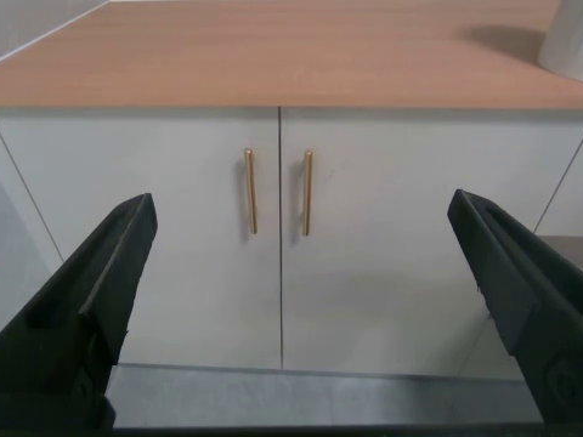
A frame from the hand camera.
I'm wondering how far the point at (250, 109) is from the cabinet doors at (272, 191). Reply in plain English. Going straight from the cabinet doors at (272, 191) to the point at (250, 109) covers 12.5 cm.
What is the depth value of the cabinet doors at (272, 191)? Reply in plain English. Relative to the camera, the cabinet doors at (272, 191) sits at a depth of 56.0 cm.
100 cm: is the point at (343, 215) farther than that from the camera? no
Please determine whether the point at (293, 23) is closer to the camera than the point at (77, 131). no
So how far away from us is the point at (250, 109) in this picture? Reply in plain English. Relative to the camera, the point at (250, 109) sits at a depth of 47.7 cm.
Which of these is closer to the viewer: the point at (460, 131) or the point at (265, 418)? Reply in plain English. Of the point at (460, 131) and the point at (265, 418), the lower depth value goes to the point at (460, 131).
